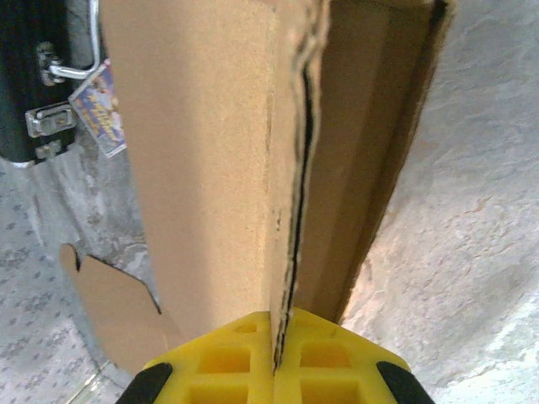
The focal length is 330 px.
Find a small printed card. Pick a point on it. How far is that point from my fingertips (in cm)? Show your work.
Where the fingertips would meet: at (274, 326), depth ≈ 9.3 cm
Small printed card: at (94, 101), depth ≈ 26.9 cm
Forward = object depth - fingertip depth = 26.9 - 9.3 = 17.6 cm
Right of the fingertips ≈ -14.6 cm
Down from the fingertips ≈ -11.9 cm
Total distance = sqrt(forward^2 + right^2 + down^2) = sqrt(17.6^2 + (-14.6)^2 + (-11.9)^2) = 25.8 cm
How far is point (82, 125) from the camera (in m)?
0.325
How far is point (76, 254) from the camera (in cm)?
49.5
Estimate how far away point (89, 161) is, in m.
0.351
